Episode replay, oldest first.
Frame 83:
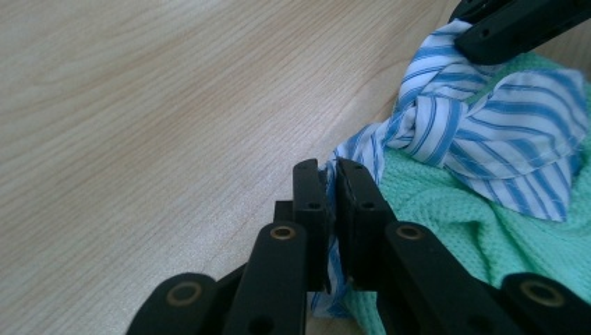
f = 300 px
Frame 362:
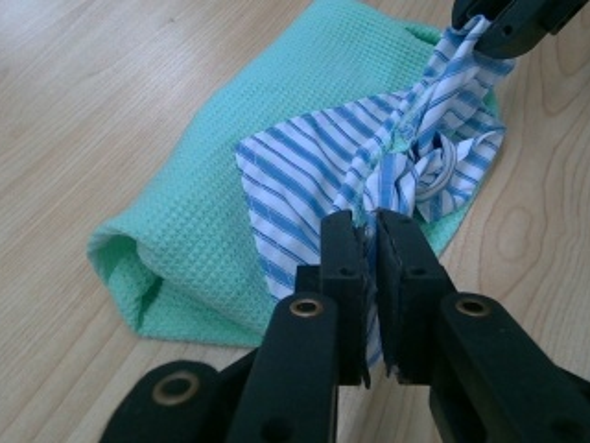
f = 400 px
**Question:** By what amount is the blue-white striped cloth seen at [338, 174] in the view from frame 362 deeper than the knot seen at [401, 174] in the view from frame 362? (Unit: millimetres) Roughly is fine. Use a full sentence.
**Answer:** The difference in camera distance, the blue-white striped cloth seen at [338, 174] in the view from frame 362 minus the knot seen at [401, 174] in the view from frame 362, is 32 millimetres.

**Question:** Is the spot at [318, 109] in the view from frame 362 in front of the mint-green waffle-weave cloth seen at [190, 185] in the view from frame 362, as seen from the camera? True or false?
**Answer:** false

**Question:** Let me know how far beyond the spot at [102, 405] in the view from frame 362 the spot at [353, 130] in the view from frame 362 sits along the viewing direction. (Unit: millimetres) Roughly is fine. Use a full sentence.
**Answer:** How much farther the spot at [353, 130] in the view from frame 362 is than the spot at [102, 405] in the view from frame 362 from the camera: 25 millimetres.

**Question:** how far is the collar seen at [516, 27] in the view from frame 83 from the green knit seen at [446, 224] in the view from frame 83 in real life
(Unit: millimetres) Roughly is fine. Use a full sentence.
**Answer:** Measured point to point, the green knit seen at [446, 224] in the view from frame 83 and the collar seen at [516, 27] in the view from frame 83 are 79 millimetres apart.

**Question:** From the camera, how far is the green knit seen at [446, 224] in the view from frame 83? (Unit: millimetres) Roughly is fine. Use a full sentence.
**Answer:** Along the camera's viewing axis, the green knit seen at [446, 224] in the view from frame 83 is 98 millimetres out.

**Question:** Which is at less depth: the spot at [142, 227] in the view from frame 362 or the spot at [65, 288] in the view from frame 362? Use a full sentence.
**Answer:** For the spot at [142, 227] in the view from frame 362 versus the spot at [65, 288] in the view from frame 362, closer to the camera is the spot at [142, 227] in the view from frame 362.

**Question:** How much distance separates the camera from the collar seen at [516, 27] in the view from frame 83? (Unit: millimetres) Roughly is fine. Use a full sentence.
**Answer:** In camera coordinates, the collar seen at [516, 27] in the view from frame 83 has a depth of 112 millimetres.

